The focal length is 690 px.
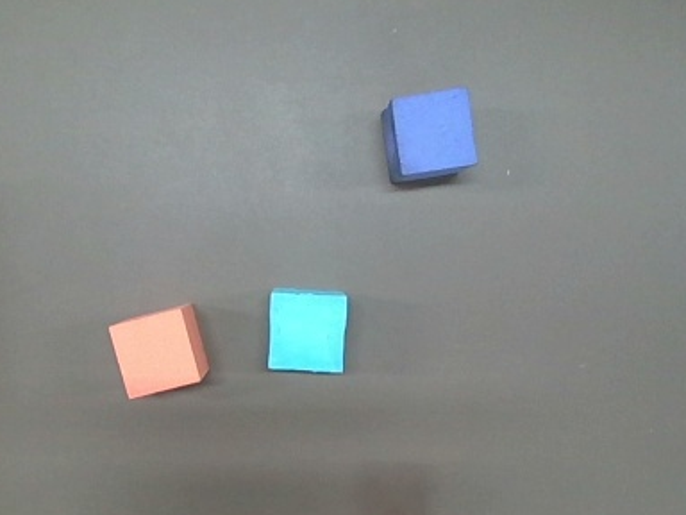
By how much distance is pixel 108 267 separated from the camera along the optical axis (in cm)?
58.4

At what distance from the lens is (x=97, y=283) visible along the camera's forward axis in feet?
1.913

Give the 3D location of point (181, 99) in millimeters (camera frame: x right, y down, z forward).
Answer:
(-137, -133, 585)

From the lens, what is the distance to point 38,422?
1.908ft

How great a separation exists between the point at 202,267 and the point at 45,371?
167 millimetres

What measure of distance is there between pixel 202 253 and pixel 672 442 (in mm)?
443

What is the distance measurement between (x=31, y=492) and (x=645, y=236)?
58.2 cm

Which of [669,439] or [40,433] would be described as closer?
[40,433]

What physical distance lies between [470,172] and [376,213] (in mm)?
87

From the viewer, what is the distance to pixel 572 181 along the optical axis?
611mm

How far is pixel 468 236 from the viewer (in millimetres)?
606

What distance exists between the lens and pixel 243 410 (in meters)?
0.595

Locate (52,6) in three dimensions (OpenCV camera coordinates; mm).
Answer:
(-244, -211, 576)

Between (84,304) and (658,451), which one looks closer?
(84,304)

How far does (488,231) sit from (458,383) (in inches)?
5.25

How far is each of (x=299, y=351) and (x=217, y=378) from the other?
0.325 feet

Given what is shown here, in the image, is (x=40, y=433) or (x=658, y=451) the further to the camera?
(x=658, y=451)

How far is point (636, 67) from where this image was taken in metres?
0.613

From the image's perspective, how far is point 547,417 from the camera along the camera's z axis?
614mm

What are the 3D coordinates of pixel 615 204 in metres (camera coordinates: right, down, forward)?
(0.229, -0.043, 0.614)

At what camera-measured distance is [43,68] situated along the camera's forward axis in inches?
22.70
